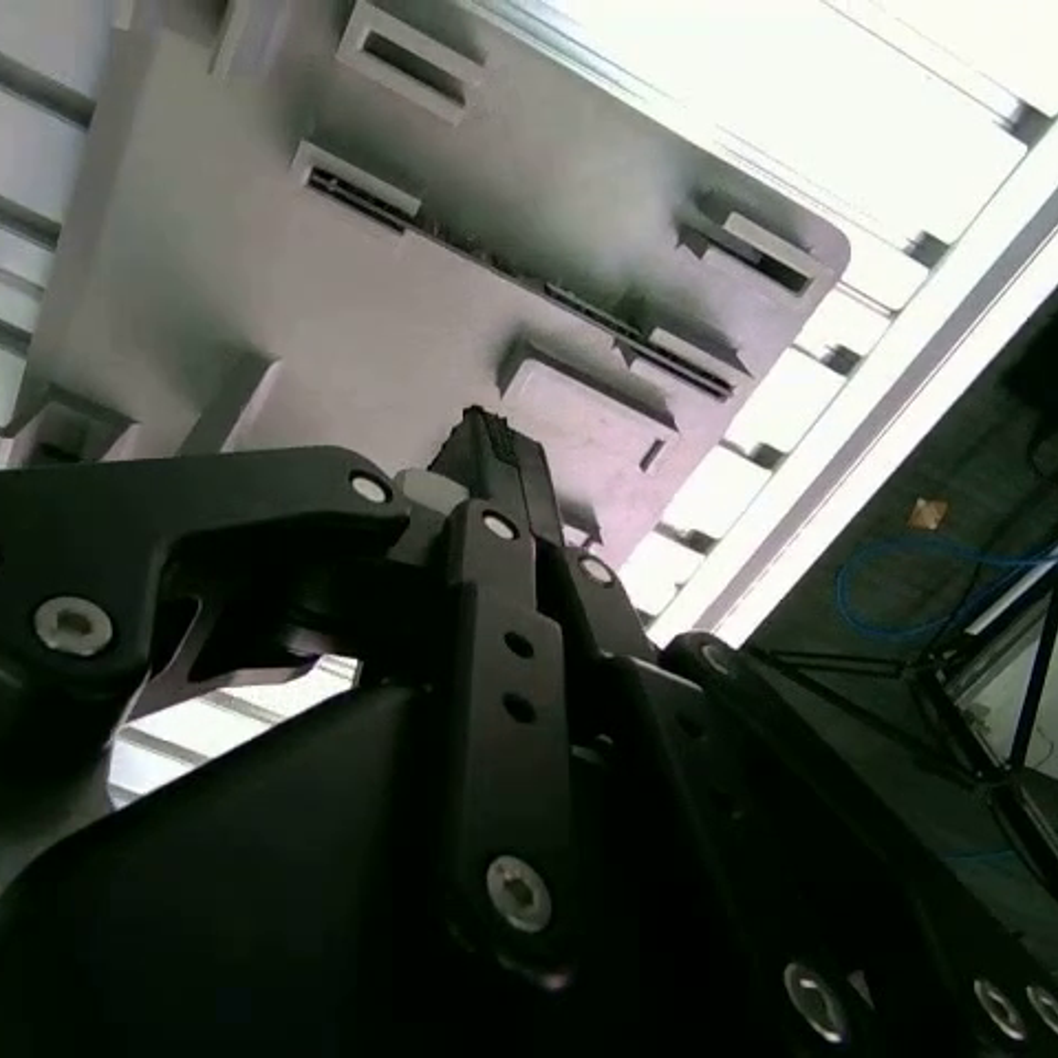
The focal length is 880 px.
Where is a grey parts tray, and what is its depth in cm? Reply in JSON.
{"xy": [351, 199], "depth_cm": 23.5}
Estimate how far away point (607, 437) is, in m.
0.28
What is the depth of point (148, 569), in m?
0.09
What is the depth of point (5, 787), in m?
0.07
